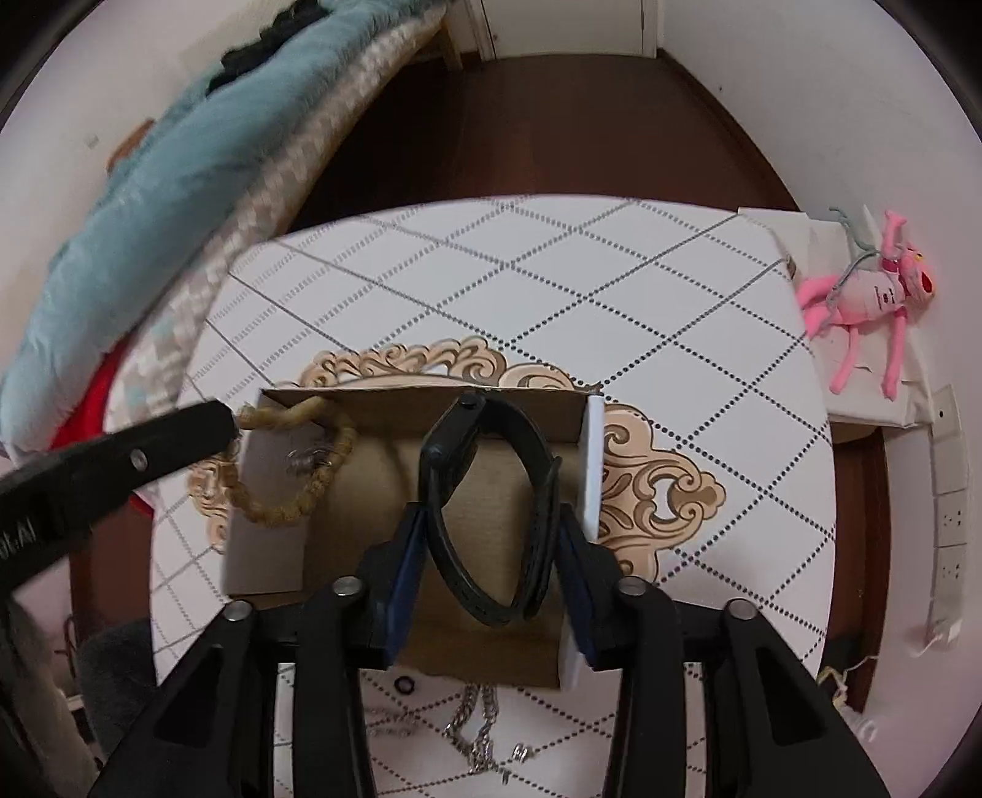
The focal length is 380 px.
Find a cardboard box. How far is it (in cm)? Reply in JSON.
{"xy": [270, 566], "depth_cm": 18.4}
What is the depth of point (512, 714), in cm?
16.7
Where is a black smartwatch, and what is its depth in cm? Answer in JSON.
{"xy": [448, 453], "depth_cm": 11.7}
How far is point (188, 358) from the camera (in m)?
0.34
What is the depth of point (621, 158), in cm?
88.7
